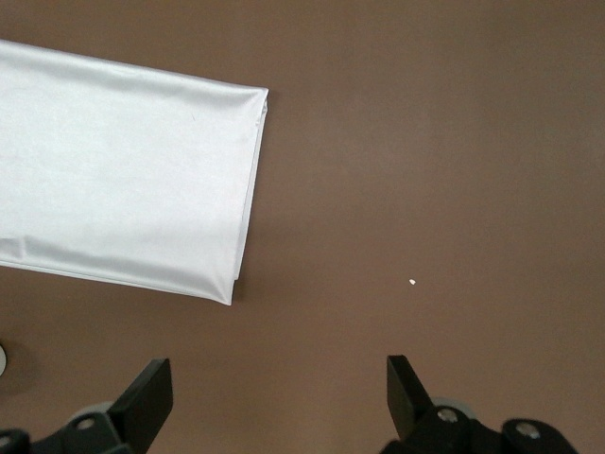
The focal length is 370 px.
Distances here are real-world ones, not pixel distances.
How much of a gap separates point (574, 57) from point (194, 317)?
0.748 meters

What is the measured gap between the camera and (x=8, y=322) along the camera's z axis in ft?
1.977

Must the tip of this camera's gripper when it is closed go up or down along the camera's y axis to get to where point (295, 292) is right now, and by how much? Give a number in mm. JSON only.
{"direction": "down", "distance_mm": 47}

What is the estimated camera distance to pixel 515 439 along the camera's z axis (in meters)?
0.093

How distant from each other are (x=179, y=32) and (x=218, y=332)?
0.485 metres

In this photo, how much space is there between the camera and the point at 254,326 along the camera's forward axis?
616mm

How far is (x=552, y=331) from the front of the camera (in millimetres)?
629

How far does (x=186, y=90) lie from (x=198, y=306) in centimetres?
34.9

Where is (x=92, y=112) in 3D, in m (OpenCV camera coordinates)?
(-0.334, -0.183, 0.570)

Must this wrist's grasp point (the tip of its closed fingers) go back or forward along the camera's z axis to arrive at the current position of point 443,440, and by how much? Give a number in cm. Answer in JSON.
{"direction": "back", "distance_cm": 7.0}

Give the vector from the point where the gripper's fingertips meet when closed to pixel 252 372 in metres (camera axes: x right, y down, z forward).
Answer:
(-0.078, 0.186, 0.460)

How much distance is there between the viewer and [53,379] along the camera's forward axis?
2.016 feet

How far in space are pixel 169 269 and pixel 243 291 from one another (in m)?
0.125

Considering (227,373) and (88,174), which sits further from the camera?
(227,373)

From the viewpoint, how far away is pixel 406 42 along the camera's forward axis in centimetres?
57.4

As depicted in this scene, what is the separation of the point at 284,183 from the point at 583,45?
52.6 cm

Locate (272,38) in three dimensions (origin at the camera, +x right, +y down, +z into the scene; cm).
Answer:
(-5.0, -29.7, 56.9)

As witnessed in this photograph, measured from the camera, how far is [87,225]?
0.585m

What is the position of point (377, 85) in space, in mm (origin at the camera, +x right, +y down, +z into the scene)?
(116, -227, 580)

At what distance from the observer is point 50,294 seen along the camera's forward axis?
60.0 centimetres

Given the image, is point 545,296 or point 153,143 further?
point 545,296

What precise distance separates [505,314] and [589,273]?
0.522 feet

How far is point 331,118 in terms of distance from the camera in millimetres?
584

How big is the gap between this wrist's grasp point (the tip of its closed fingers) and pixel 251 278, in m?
0.451
